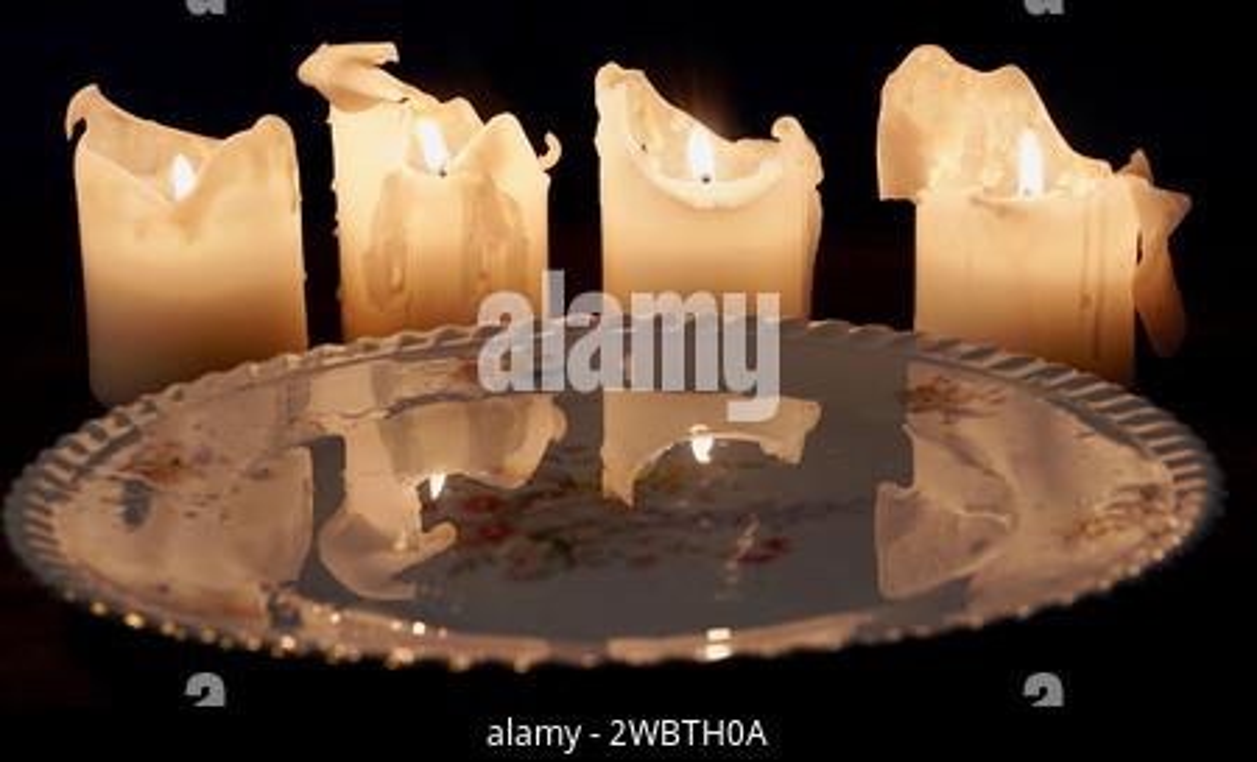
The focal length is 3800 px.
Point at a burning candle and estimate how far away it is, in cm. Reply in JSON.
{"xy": [1023, 221], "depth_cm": 111.8}
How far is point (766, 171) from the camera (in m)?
1.151
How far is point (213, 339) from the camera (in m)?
1.144
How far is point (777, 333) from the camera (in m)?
1.128
